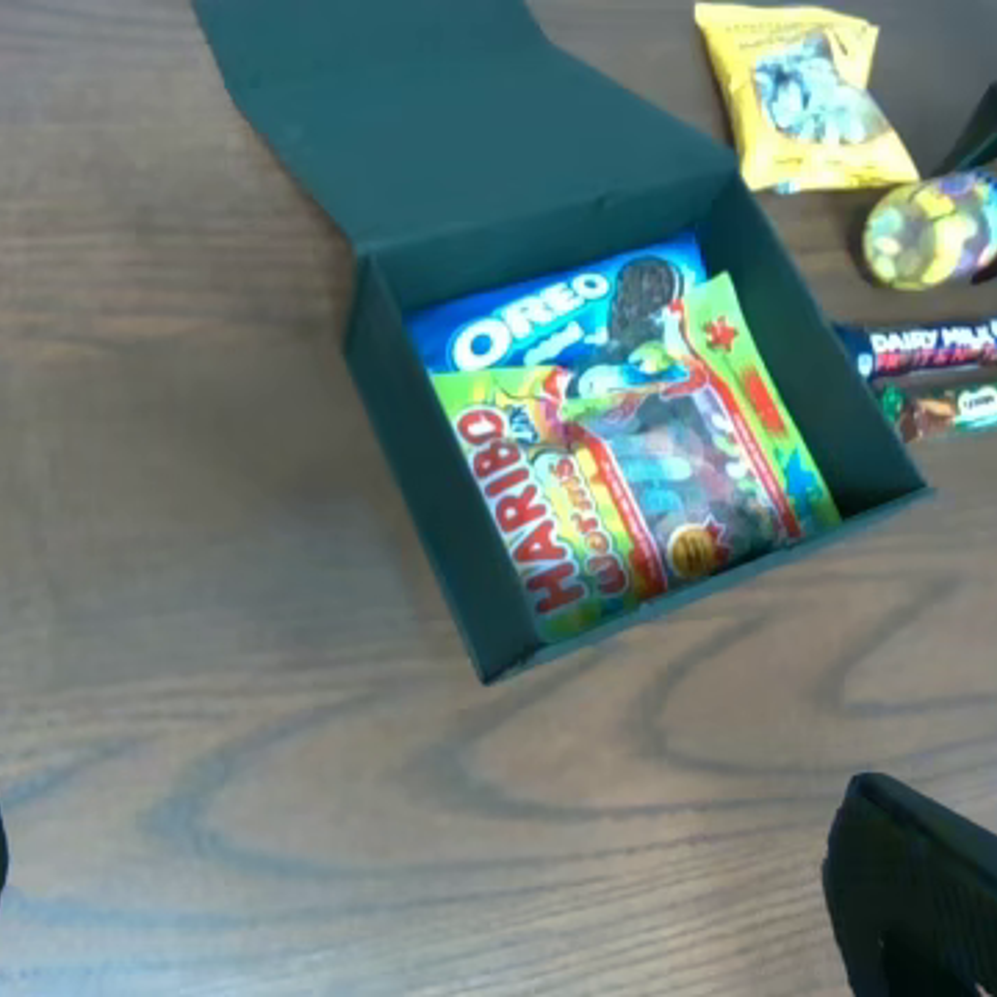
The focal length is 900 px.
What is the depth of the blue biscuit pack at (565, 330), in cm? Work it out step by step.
Physical size: about 6.1 cm
Endpoints: (550, 275), (584, 395)
Size in pixels = sqrt((584 - 550)^2 + (395 - 275)^2) = 125 px
Depth = focal length * physical size / size in pixels = 900 * 6.1 / 125 = 43.9 cm
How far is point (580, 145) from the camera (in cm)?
46.4
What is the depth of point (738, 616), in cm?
43.4
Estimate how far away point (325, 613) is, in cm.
40.2
